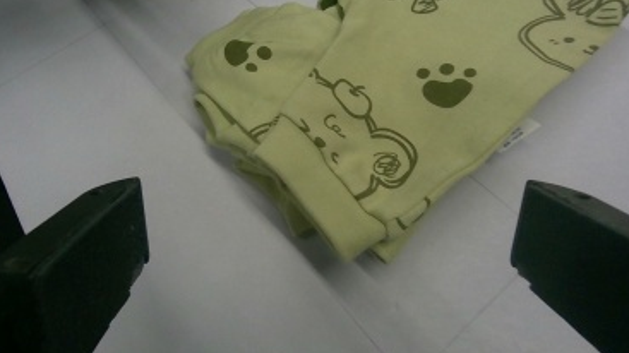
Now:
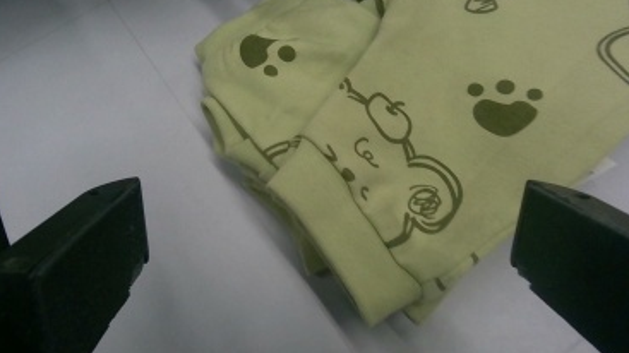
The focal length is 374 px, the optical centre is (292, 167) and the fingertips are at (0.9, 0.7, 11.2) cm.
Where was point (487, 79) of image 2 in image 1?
[432, 64]
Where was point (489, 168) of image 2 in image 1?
[437, 133]
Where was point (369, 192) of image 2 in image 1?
[338, 157]
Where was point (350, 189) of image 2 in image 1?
[322, 154]
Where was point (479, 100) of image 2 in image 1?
[426, 81]
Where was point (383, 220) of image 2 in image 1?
[351, 178]
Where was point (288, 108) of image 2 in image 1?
[268, 96]
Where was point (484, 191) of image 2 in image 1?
[434, 151]
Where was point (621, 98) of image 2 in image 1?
[537, 71]
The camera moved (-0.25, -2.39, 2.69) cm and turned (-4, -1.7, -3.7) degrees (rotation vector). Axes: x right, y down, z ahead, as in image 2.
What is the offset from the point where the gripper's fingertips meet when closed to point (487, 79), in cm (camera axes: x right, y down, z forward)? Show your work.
In image 1: (432, 64)
Lens distortion: small
With the camera's turn undone = (432, 64) rotated by (4, 1.7, 3.7) degrees = (455, 44)
Shift in y = 44 - 79 = -35 px
Pixels from centre = 44 - 167 = -123 px
Depth = (focal length * move down - pixels from centre * move ahead) / shift = (374 * (-2.39) - (-123) * 2.69) / (-35) = (-893.86 - (-330.87)) / (-35) = -562.99 / (-35) = 16.1 cm
Right of the camera = (x - centre x) * depth / focal length = (487 - 292) * 16.1 / 374 = 8.4 cm
Down from the camera = (y - centre y) * depth / focal length = (79 - 167) * 16.1 / 374 = -3.8 cm
Offset = (right, down, depth) - fingertips = (8.4, -3.8, 16.1) - (0.9, 0.7, 11.2) = (7.5, -4.5, 4.9) cm
Is that point where the fingertips would close? no
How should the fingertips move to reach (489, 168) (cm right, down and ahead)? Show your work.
In image 1: (437, 133)
Lens distortion: small
With the camera's turn undone = (437, 133) rotated by (4, 1.7, 3.7) degrees = (454, 116)
Shift in y = 116 - 168 = -52 px
Pixels from centre = 116 - 167 = -51 px
Depth = (focal length * move down - pixels from centre * move ahead) / shift = (374 * (-2.39) - (-51) * 2.69) / (-52) = (-893.86 - (-137.19)) / (-52) = -756.67 / (-52) = 14.6 cm
Right of the camera = (x - centre x) * depth / focal length = (489 - 292) * 14.6 / 374 = 7.7 cm
Down from the camera = (y - centre y) * depth / focal length = (168 - 167) * 14.6 / 374 = 0.0 cm
Offset = (right, down, depth) - fingertips = (7.7, 0.0, 14.6) - (0.9, 0.7, 11.2) = (6.8, -0.7, 3.4) cm
Is that point where the fingertips would close? no
